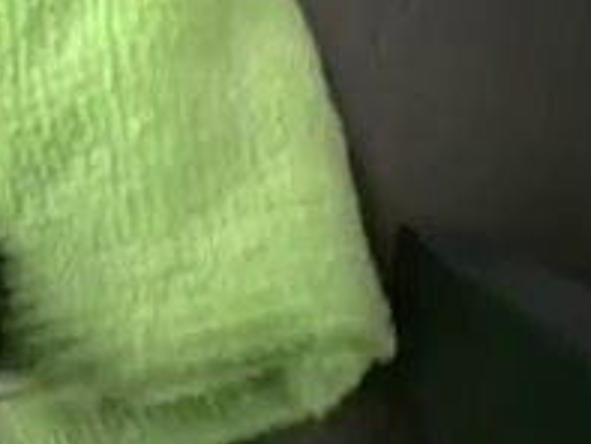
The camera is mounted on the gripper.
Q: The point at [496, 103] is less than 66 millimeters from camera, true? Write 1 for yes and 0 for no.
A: 0
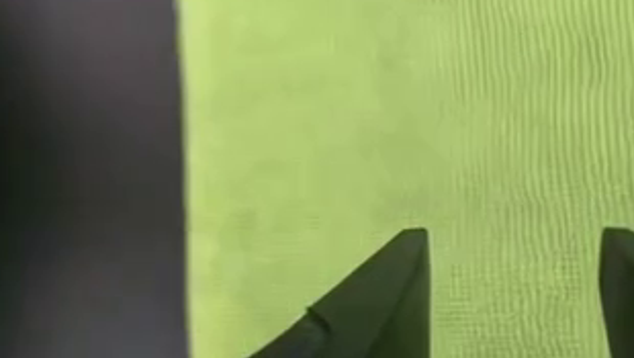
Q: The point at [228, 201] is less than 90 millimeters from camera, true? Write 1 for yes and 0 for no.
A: 0
